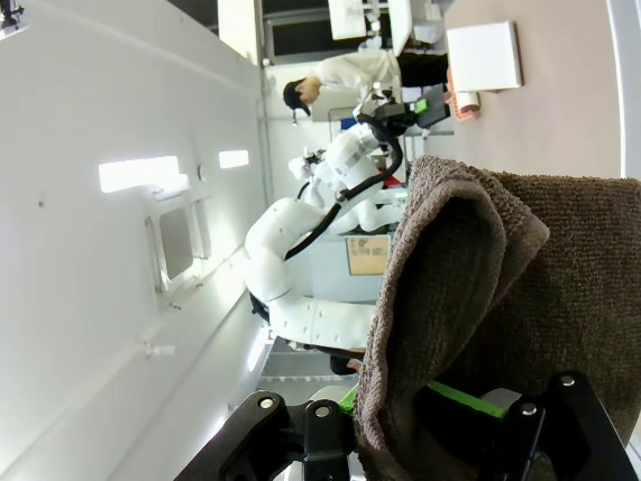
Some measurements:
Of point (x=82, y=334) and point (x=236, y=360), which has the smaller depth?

point (x=82, y=334)

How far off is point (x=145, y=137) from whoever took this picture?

roughly 9.0 ft

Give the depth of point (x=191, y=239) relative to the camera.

roughly 11.3 ft

